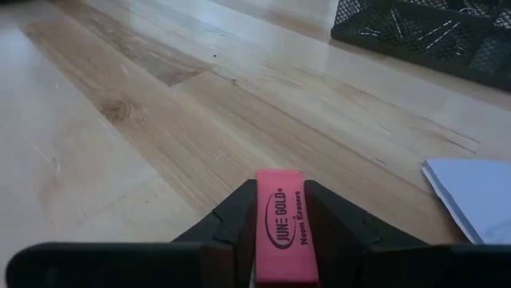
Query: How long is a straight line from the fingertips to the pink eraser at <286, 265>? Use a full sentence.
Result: Measured from the fingertips, the pink eraser at <286, 265> is 36 mm away.
